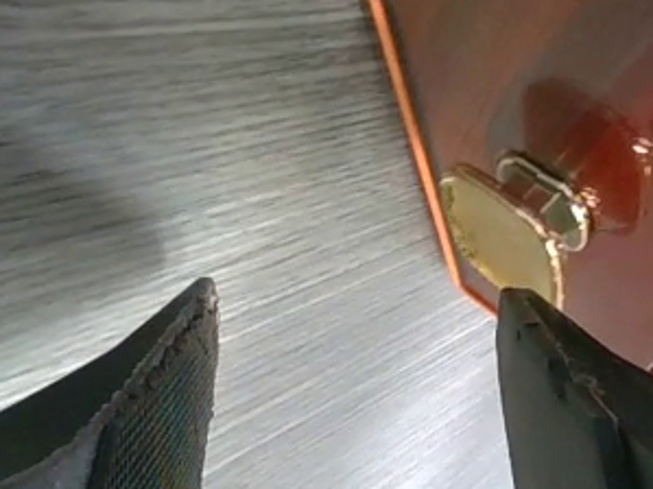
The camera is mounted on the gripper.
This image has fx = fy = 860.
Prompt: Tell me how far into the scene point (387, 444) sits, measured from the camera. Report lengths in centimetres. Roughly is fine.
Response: 29 centimetres

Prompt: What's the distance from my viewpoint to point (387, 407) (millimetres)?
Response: 273 millimetres

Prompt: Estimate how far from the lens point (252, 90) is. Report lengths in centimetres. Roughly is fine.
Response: 15 centimetres

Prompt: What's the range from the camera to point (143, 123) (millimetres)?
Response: 134 millimetres

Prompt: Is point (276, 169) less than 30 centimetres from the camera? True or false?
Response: True

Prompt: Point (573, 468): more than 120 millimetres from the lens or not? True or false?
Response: False

